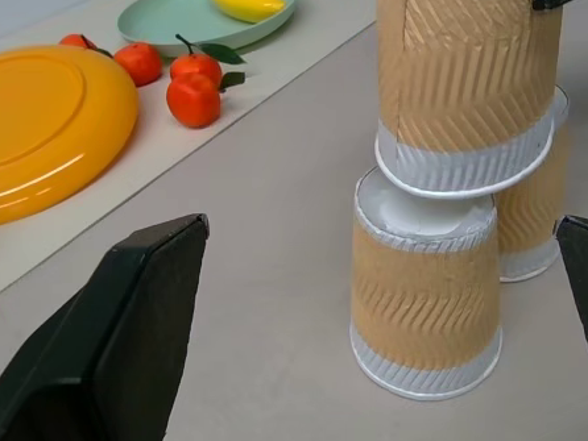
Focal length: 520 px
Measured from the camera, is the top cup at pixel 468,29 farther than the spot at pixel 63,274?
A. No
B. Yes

A. No

